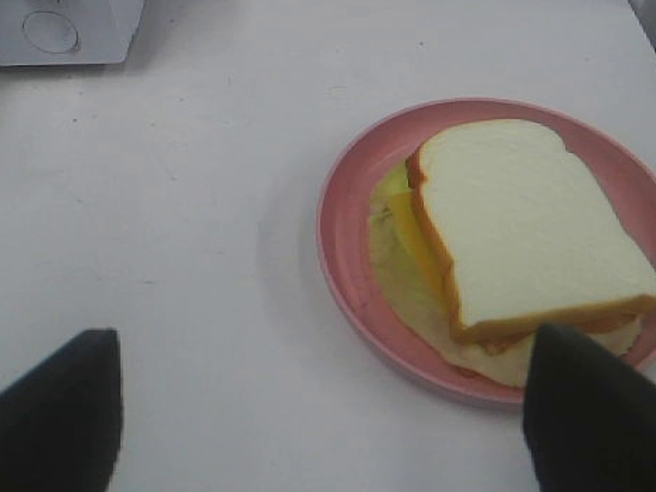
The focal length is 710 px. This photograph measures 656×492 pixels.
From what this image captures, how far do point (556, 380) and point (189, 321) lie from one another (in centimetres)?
31.2

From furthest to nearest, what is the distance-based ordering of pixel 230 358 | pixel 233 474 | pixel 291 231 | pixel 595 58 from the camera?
pixel 595 58
pixel 291 231
pixel 230 358
pixel 233 474

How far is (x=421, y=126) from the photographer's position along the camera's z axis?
457 millimetres

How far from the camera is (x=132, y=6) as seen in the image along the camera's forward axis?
51.8 cm

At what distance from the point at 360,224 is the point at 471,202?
0.237 feet

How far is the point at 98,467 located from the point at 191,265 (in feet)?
1.04

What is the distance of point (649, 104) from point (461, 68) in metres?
0.13

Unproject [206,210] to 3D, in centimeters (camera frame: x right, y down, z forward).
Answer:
(-7.7, -2.2, 44.6)

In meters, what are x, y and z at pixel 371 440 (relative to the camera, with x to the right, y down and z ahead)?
(0.022, 0.096, 0.360)

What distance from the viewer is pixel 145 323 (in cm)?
39.9

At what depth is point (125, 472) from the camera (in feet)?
1.16

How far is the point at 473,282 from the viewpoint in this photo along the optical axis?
0.35 metres

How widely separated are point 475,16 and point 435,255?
0.28 metres

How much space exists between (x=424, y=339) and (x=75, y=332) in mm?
191

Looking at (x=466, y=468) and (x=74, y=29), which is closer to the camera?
(x=466, y=468)

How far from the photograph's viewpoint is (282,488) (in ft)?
1.14

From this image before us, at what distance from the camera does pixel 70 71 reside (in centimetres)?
52.4

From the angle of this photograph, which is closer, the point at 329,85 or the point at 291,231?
the point at 291,231

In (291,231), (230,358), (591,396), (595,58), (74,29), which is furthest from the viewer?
(595,58)

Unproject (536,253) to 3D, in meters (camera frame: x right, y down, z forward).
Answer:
(0.106, 0.003, 0.362)

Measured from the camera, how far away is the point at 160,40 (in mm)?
545

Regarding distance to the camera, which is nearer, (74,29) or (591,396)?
(591,396)

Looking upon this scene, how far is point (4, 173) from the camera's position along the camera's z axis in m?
0.47
